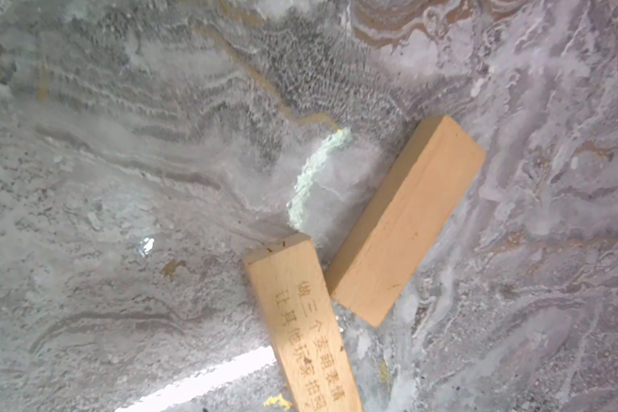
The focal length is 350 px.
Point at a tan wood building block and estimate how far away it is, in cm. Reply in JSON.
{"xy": [435, 168], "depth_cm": 12.6}
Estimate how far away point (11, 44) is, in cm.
10.4
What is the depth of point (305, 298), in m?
0.124
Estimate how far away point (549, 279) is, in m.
0.167
